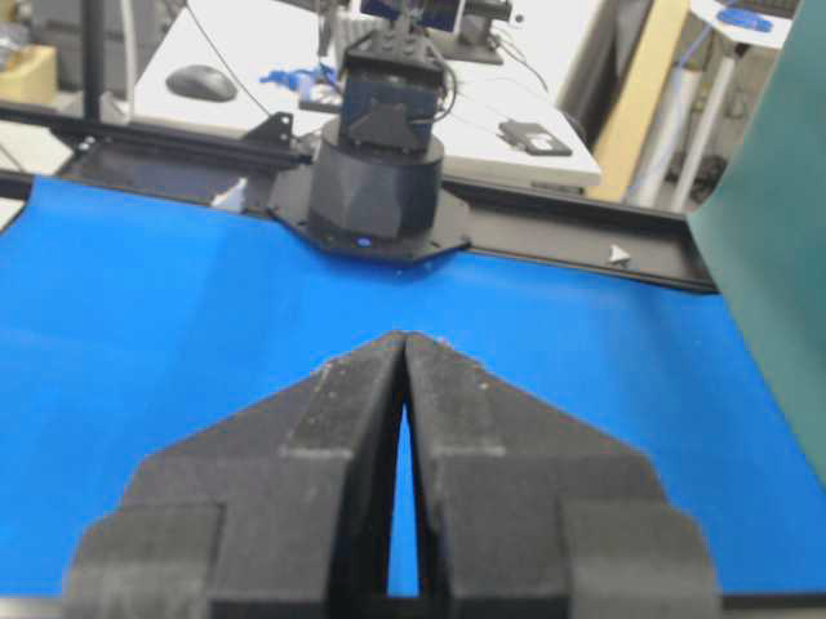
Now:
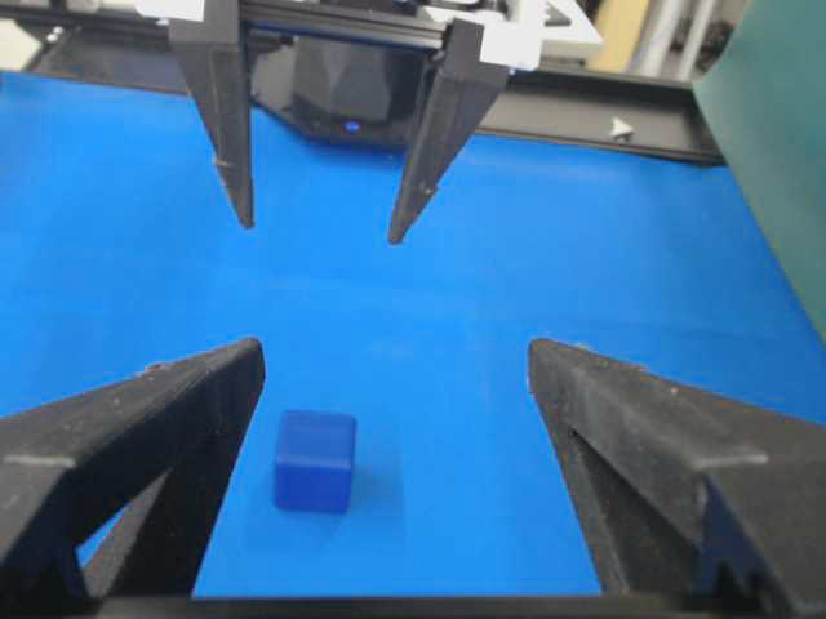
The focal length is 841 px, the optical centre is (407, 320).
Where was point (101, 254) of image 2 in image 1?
[118, 353]
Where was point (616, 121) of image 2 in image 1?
[614, 248]
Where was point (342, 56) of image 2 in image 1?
[358, 176]
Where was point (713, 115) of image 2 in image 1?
[706, 246]
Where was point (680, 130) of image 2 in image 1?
[676, 259]
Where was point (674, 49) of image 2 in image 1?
[669, 180]
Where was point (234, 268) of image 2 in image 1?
[245, 372]
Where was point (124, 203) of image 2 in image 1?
[143, 304]
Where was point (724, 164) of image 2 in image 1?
[718, 293]
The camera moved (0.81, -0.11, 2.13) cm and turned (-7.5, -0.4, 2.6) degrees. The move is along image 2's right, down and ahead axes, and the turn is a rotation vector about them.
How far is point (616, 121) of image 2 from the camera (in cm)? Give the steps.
In image 1: (614, 248)
Lens distortion: small
With the camera's turn undone = (614, 248) rotated by (7.5, 0.4, -2.6) degrees = (619, 125)
Shift in y = 125 - 121 = 4 px, too small to triangulate
Estimated depth ≈ 83.7 cm
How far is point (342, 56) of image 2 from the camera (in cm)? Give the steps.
In image 1: (358, 176)
Lens distortion: small
With the camera's turn undone = (358, 176) rotated by (7.5, 0.4, -2.6) degrees = (353, 62)
Shift in x = 353 - 342 = 11 px
Pixels from centre = 353 - 407 = -54 px
Depth = (focal length × move right - pixels from centre × move ahead) / shift = (841 × 0.81 - (-54) × 2.13) / 11 = (681.21 - (-115.02)) / 11 = 796.23 / 11 = 72.4 cm
